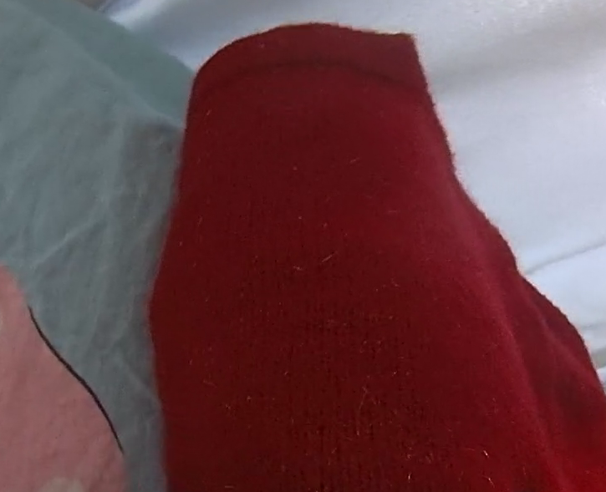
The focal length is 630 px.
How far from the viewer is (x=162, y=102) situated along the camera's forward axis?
0.253 metres

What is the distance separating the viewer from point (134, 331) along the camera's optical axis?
18.1cm

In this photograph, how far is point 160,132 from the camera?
0.229m

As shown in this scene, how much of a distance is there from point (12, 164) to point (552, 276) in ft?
1.308

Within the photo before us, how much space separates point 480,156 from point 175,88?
194 mm

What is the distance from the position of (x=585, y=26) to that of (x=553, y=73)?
0.119 feet

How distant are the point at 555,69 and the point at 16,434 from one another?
30.4 centimetres

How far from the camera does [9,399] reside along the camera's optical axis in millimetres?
142

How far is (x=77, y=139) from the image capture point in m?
0.198

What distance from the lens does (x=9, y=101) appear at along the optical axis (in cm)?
18.3

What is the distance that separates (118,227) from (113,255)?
11mm

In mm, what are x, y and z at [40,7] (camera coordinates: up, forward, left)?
(99, 223, 104)

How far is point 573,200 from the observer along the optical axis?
391 millimetres

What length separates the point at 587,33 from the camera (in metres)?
0.287

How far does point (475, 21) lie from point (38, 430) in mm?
265

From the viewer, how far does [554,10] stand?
0.914 feet

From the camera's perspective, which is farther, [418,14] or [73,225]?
[418,14]

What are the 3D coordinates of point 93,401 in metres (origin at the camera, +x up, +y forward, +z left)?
(-0.040, 0.160, 0.058)

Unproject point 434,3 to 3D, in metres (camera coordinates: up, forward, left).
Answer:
(0.120, 0.286, -0.061)
